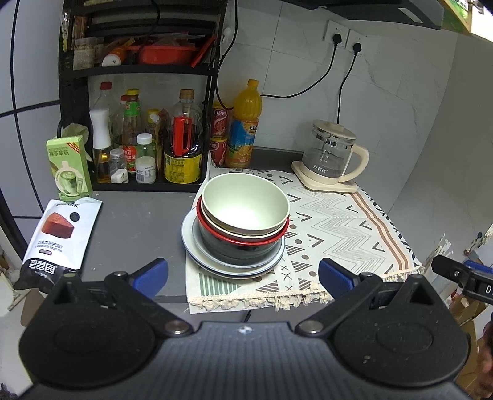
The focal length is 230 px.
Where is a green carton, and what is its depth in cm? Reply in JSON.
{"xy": [65, 152], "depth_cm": 38.7}
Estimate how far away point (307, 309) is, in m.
0.439
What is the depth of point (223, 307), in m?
0.373
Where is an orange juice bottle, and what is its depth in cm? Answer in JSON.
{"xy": [247, 110], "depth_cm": 60.1}
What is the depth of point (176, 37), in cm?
40.8
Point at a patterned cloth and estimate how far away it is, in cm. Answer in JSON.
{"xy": [346, 228], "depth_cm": 57.6}
